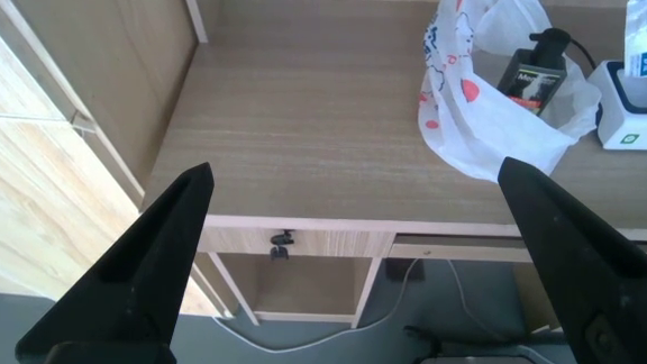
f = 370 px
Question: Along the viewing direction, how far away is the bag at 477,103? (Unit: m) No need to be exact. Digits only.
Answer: 0.42

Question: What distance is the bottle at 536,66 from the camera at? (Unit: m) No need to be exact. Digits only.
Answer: 0.45

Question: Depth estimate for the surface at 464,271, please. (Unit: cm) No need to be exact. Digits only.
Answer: 113

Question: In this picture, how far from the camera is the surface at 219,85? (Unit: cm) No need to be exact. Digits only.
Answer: 55

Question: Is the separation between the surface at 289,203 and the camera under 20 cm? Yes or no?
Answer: No.

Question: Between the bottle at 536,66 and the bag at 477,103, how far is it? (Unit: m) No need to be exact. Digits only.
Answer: 0.10

